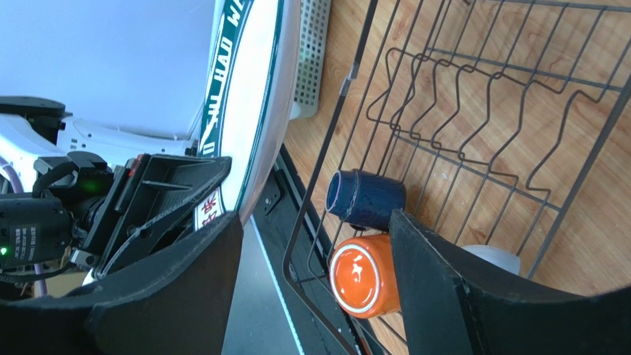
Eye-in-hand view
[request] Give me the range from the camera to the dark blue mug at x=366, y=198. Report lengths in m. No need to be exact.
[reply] About 0.43 meters.
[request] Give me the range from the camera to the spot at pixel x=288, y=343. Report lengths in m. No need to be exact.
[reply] About 0.64 meters.
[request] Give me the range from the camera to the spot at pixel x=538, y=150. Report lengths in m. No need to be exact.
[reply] About 0.36 meters.
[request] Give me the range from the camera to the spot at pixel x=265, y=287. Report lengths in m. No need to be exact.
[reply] About 0.70 meters.
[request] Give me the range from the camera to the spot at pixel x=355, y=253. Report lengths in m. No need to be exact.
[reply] About 0.39 meters.
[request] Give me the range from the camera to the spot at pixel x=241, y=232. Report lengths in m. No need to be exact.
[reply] About 0.15 meters.
